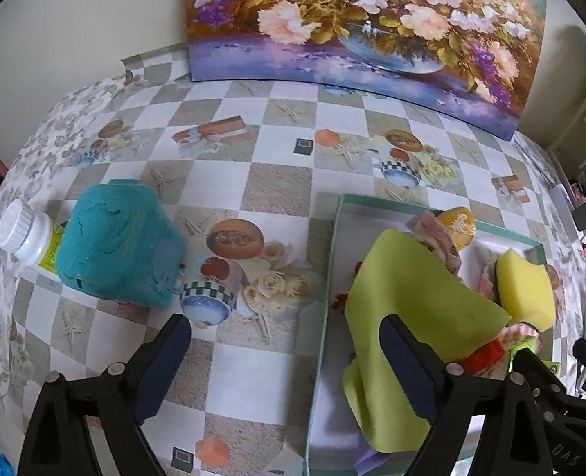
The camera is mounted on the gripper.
Q1. Need depth of the tray seen at x=337, y=335 from the camera. Answer in millimetres. Format: JSON
A1. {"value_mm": 187}

Q2. the camera and the point at x=251, y=409 less than 240 mm apart? Format: JSON
A2. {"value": true}

Q3. How far into the scene is the point at x=449, y=94, counting from the camera? Answer in millimetres. Format: JSON
A3. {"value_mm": 299}

Q4. Nearer to camera: the point at x=161, y=187, or the teal sponge seen at x=116, y=244? Format: JSON
A4. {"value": "teal sponge seen at x=116, y=244"}

Q5. Need the camera-distance difference: the point at x=175, y=67 minus the point at x=394, y=141. Answer in millimetres. Format: JSON
A5. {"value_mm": 60}

